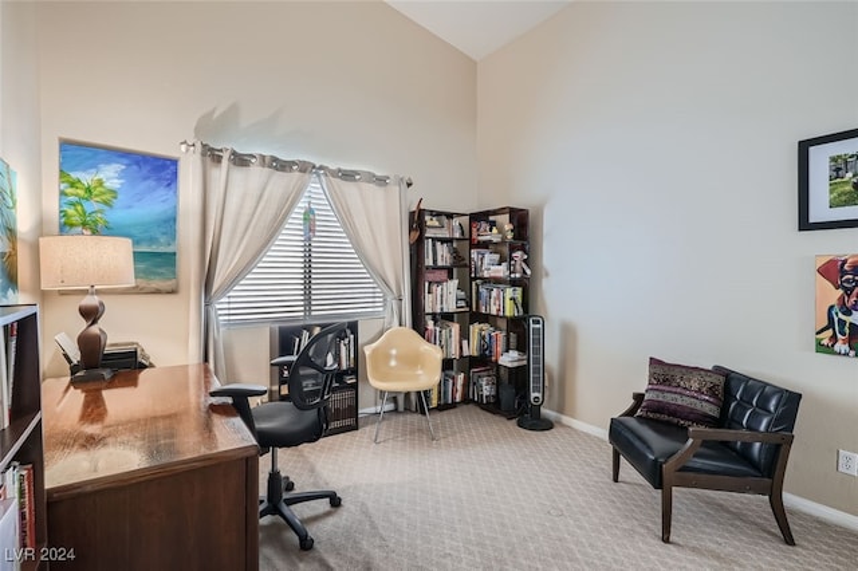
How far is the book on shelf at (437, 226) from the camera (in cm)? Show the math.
Edges: (425, 219), (454, 219)
Real span ≈ 28.8 cm
Span in the image = 454 − 425 = 29 px
Focal length ≈ 400 px
Depth = focal length × real span ÷ span in the image = 400 × 28.8 ÷ 29 = 397.2 cm
